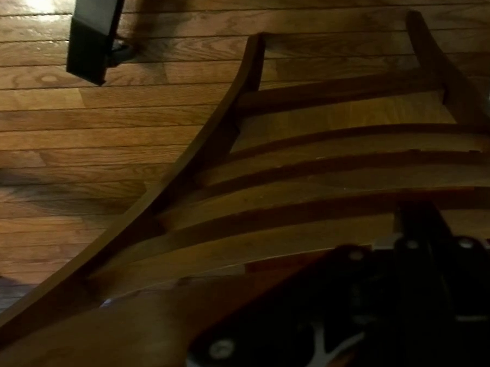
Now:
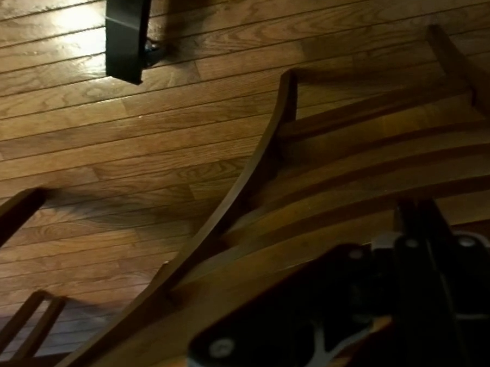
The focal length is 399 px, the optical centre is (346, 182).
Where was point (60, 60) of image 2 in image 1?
[15, 41]
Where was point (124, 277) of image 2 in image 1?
[64, 261]
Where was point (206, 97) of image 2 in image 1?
[172, 100]
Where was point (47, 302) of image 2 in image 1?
out of view
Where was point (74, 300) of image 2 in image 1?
[6, 279]
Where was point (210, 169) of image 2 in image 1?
[167, 168]
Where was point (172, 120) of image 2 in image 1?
[132, 117]
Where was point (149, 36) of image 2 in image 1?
[118, 32]
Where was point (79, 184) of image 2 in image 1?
[23, 167]
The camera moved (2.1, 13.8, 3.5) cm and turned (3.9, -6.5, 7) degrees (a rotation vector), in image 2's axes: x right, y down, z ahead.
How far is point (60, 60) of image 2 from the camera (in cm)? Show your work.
Match in image 1: (15, 41)
Lens distortion: small
With the camera's turn undone = (15, 41) rotated by (-3.9, 6.5, -7) degrees = (79, 115)
Shift in y = 115 - 60 = 55 px
Pixels from centre = 115 - 182 = -67 px
Depth = (focal length * move down - pixels from centre * move ahead) / shift = (399 * 13.8 - (-67) * 3.5) / 55 = (5506.2 - (-234.5)) / 55 = 5740.7 / 55 = 104.4 cm
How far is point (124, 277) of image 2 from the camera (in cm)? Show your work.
Match in image 1: (64, 261)
Lens distortion: small
With the camera's turn undone = (64, 261) rotated by (-3.9, 6.5, -7) degrees = (135, 313)
Shift in y = 313 - 277 = 36 px
Pixels from centre = 313 - 182 = 131 px
Depth = (focal length * move down - pixels from centre * move ahead) / shift = (399 * 13.8 - 131 * 3.5) / 36 = (5506.2 - 458.5) / 36 = 5047.7 / 36 = 140.2 cm
